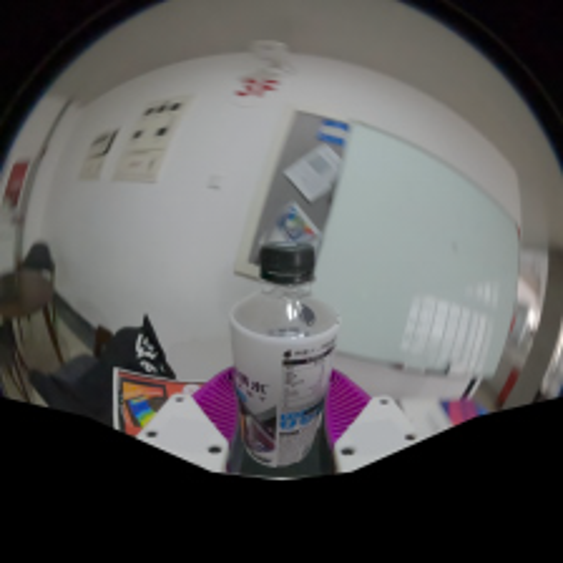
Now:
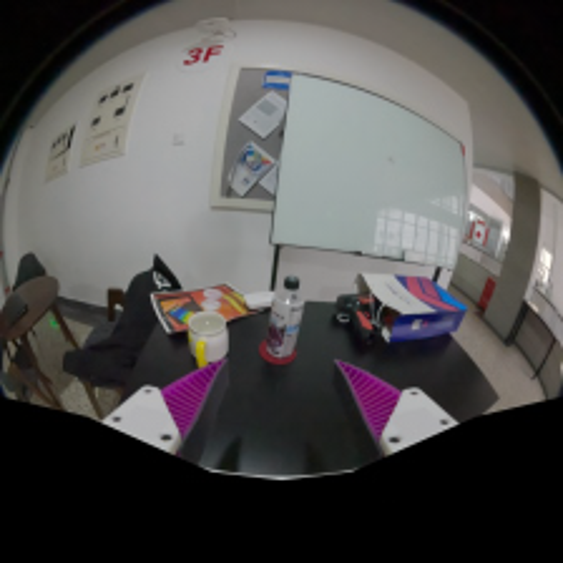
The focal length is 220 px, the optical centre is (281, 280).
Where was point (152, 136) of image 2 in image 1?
[187, 171]
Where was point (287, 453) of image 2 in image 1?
out of view
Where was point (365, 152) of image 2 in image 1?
[428, 235]
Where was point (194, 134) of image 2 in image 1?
[233, 180]
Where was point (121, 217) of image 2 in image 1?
[138, 251]
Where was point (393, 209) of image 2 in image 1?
[448, 312]
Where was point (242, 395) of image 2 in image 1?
out of view
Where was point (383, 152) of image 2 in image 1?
[447, 236]
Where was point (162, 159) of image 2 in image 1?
[192, 200]
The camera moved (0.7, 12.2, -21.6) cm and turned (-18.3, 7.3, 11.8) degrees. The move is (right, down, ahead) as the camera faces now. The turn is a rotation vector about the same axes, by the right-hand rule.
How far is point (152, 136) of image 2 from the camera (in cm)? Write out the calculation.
Same point in image 1: (187, 171)
Lens distortion: too large to triangulate
Depth by eye ≈ 100.4 cm
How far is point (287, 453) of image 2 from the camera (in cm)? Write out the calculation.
Same point in image 1: out of view, so can't triangulate
Depth by eye ≈ 27.6 cm
